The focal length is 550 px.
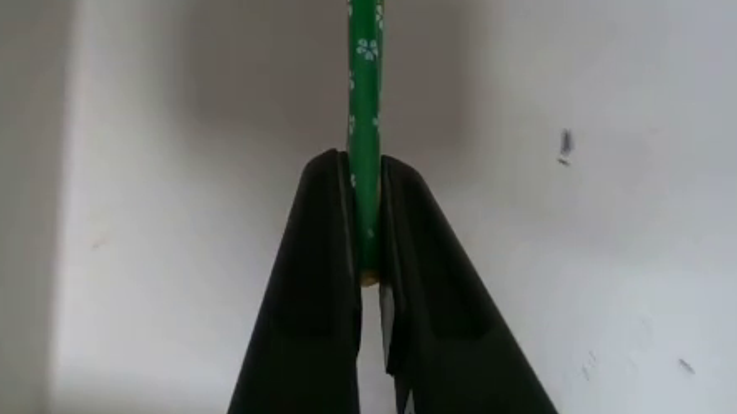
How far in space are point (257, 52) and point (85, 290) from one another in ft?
0.340

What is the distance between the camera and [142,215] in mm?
184

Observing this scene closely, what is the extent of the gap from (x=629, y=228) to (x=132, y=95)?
173mm

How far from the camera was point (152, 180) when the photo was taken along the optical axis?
182 mm

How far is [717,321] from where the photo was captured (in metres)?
0.197

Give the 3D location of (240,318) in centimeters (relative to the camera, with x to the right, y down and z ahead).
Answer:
(-4.6, 4.0, 19.2)

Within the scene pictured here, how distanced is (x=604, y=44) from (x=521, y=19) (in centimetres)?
2.8

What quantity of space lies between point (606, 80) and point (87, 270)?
0.188m

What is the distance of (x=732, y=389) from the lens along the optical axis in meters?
0.201

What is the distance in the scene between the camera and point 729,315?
0.197 m

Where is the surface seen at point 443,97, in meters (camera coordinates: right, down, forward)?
(0.024, -0.036, 0.182)

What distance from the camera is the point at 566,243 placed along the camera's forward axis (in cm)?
19.2

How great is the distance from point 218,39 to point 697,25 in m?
0.155

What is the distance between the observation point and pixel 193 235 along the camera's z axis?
186mm

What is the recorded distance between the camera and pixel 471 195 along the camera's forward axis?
18.8 centimetres

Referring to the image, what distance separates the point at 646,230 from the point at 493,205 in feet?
0.171

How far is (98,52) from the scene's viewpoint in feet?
0.562

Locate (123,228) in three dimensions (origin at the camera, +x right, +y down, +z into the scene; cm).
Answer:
(-8.5, 0.8, 18.4)
